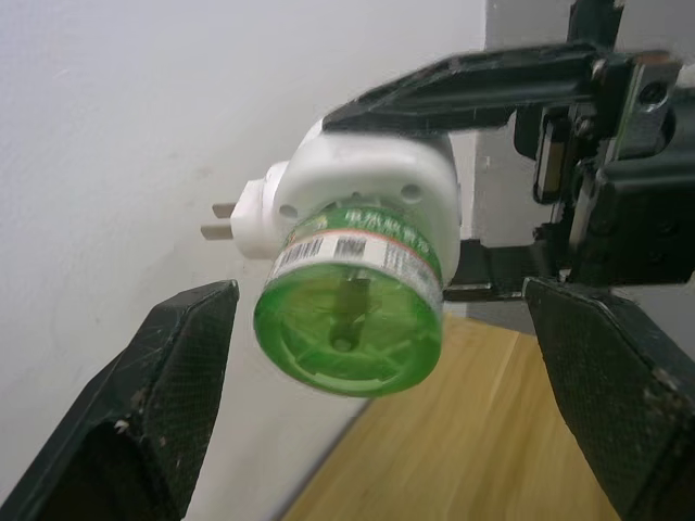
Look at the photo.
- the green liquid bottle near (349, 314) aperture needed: 40 mm
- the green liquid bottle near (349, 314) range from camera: 91 mm
